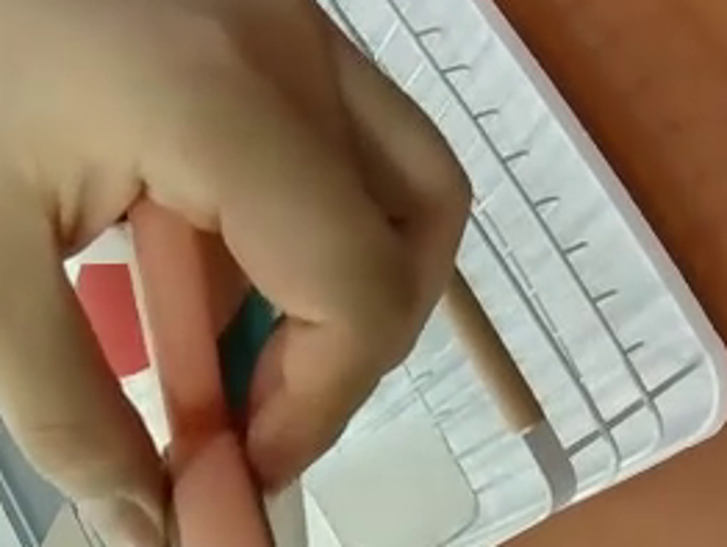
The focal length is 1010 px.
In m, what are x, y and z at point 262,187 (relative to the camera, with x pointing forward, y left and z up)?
(0.171, 0.017, 0.015)

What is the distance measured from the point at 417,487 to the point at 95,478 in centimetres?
36.2

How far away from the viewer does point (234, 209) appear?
0.564ft

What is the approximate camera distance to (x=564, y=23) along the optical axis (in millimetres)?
470

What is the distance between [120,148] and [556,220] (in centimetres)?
34.5

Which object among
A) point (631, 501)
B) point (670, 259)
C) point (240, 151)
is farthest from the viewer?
point (631, 501)

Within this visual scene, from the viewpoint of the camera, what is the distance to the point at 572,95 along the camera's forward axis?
48.1 centimetres

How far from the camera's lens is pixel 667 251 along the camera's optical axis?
0.47 metres

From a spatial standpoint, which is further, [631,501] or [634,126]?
[631,501]

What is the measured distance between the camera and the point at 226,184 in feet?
0.56

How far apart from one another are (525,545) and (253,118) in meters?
0.50

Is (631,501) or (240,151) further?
(631,501)

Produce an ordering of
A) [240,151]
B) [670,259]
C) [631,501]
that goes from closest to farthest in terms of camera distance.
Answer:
[240,151] < [670,259] < [631,501]

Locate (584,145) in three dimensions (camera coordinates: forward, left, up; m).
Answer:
(0.461, -0.104, 0.060)

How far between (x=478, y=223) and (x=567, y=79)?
0.08 metres

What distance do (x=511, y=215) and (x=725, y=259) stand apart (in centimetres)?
11.5

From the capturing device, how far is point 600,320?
0.46 meters

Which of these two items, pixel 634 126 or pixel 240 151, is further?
pixel 634 126

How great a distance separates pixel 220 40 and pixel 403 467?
15.84 inches

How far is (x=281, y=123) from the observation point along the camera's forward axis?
6.78 inches

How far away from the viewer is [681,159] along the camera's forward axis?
1.456 feet

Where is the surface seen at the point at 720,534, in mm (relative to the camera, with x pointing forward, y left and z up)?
(486, -188, -129)

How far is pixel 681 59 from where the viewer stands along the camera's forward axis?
0.43 m
